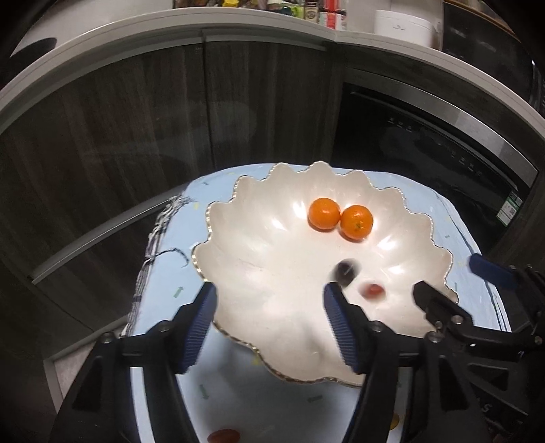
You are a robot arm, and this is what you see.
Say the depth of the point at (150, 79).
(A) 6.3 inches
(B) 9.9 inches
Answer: (B)
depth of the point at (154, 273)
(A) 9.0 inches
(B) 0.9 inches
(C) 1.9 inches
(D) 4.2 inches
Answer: (A)
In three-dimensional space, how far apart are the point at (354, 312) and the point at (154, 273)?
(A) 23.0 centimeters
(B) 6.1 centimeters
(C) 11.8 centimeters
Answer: (A)
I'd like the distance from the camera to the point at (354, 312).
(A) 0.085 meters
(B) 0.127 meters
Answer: (A)
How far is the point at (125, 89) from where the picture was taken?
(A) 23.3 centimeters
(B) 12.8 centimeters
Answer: (A)
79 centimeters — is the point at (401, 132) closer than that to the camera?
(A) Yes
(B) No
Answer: (A)
